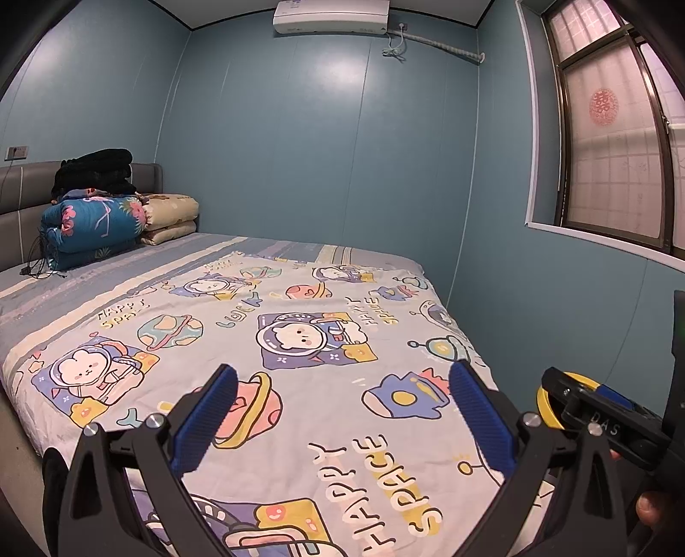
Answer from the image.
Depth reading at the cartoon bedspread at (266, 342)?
56.8 cm
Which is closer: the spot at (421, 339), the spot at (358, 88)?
The spot at (421, 339)
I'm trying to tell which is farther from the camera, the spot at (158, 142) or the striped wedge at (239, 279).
No striped wedge visible
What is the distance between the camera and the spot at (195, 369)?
43.0 cm
